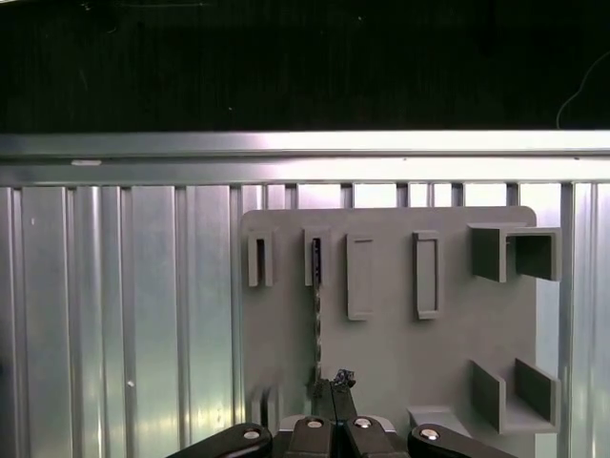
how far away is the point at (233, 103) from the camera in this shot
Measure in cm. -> 105.9
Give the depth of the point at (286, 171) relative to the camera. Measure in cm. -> 26.9
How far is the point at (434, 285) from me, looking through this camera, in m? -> 0.256
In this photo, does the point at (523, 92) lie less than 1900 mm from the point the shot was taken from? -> Yes.
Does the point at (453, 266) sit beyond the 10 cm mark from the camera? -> Yes.
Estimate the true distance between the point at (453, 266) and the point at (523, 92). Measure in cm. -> 103.8
